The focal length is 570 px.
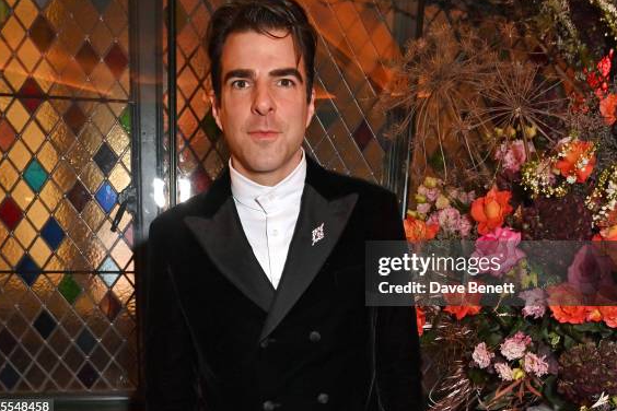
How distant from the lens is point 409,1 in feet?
6.61

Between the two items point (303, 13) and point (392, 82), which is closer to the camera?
point (303, 13)

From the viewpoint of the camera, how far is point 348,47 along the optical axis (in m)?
2.05

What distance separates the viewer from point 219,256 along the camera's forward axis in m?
1.03

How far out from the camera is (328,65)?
2.06 metres

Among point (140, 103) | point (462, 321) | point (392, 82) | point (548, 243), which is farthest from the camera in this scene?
point (140, 103)

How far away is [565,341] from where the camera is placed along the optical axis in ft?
3.13

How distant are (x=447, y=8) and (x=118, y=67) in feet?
3.87

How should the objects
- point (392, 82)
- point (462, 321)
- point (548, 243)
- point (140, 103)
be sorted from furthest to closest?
point (140, 103) > point (392, 82) > point (462, 321) > point (548, 243)

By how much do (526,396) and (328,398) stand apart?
0.37m

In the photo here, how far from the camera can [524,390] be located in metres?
1.03

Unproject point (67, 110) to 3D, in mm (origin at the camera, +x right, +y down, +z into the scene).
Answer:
(-837, -328, 1959)

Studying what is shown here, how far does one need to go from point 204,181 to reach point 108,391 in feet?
2.75

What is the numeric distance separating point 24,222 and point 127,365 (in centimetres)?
63

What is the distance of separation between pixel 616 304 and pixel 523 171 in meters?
0.26

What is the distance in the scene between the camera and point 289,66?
38.1 inches

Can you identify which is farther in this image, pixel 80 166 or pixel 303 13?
pixel 80 166

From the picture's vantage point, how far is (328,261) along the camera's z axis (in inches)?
40.9

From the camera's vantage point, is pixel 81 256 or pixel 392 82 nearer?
pixel 392 82

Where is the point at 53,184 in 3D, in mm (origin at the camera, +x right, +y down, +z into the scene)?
(-894, -75, 1979)

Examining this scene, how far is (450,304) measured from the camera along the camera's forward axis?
1.11 metres

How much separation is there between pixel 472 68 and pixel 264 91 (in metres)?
0.46

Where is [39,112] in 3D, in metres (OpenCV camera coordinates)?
(-0.93, -0.32, 1.95)
